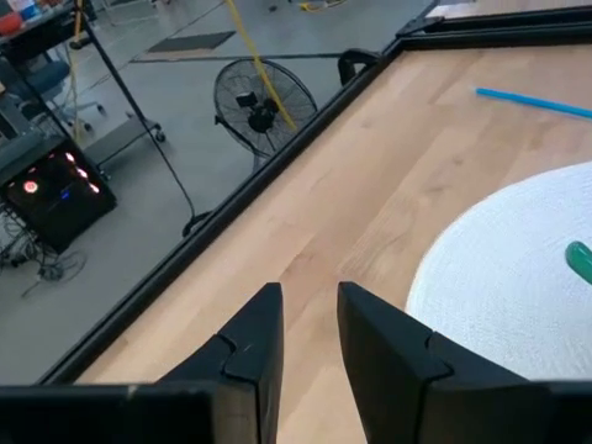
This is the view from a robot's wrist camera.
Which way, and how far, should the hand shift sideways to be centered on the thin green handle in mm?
Right 152 millimeters.
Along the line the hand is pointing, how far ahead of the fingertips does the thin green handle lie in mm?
89 millimeters.
